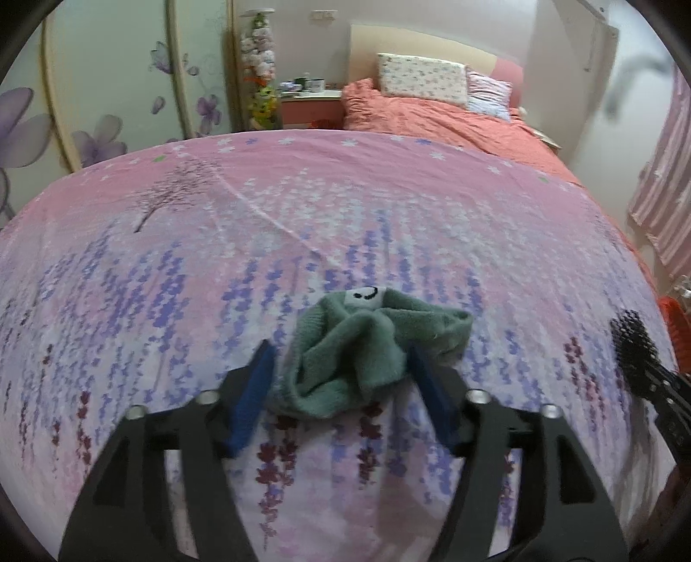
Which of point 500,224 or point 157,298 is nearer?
point 157,298

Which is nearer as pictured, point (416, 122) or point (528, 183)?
point (528, 183)

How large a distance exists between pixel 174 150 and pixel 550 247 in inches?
18.64

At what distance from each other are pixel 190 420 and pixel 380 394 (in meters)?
0.084

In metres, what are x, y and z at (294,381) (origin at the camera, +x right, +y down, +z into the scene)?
(-0.021, 0.041, 0.104)

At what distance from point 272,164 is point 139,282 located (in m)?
0.171

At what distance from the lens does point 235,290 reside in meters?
0.148

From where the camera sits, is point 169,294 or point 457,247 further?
point 457,247

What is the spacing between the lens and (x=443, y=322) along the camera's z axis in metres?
0.118

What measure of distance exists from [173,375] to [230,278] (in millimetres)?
68

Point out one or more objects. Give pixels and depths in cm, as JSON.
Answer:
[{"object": "crumpled green cloth", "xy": [358, 354], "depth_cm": 10.7}]

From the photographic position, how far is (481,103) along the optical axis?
1.472m

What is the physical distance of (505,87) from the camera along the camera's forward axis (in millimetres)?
1429

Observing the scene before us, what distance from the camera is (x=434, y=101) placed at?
1.455 m

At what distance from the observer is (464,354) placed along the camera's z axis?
0.427 ft

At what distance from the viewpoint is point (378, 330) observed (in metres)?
0.107

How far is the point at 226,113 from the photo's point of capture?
152.9cm

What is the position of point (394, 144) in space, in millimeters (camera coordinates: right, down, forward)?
(61, -171, 295)
